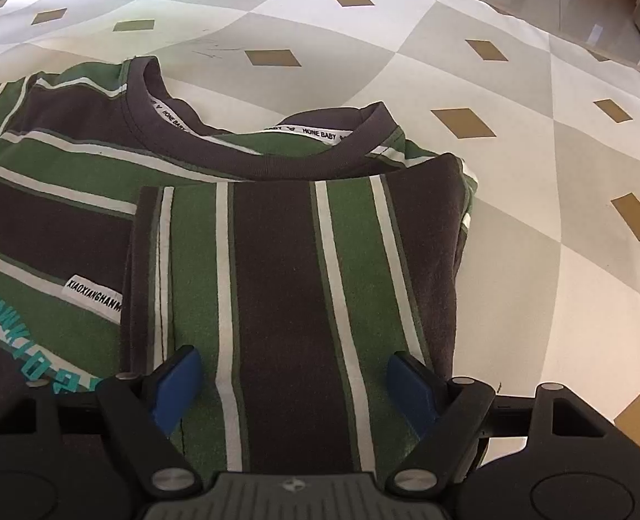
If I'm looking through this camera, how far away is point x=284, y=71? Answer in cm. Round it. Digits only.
31
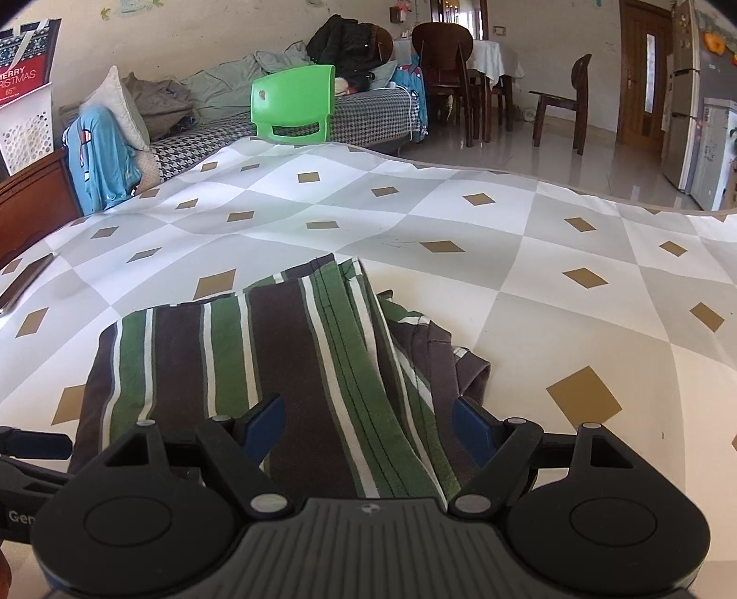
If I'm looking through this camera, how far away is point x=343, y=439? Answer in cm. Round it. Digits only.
16
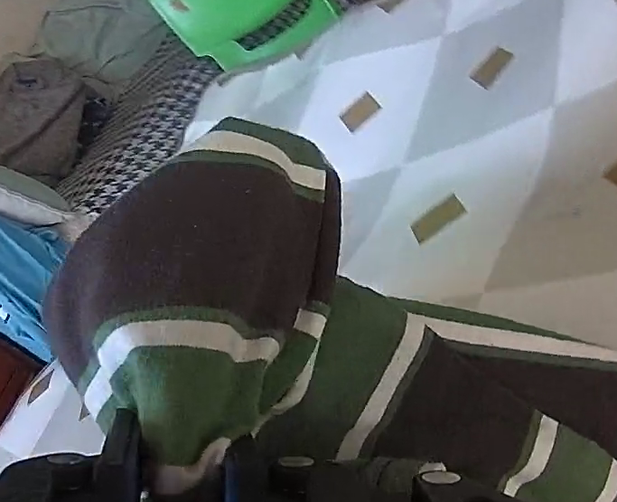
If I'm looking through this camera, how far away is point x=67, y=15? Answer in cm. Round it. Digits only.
153
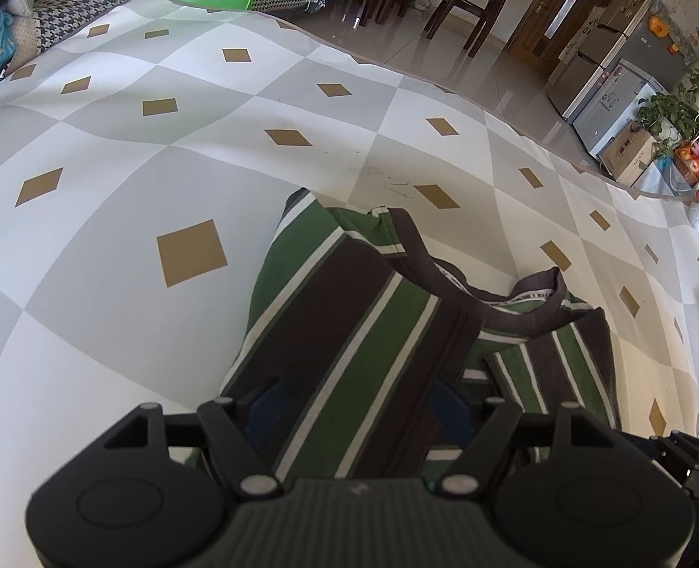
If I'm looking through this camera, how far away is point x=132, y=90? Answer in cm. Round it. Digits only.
33
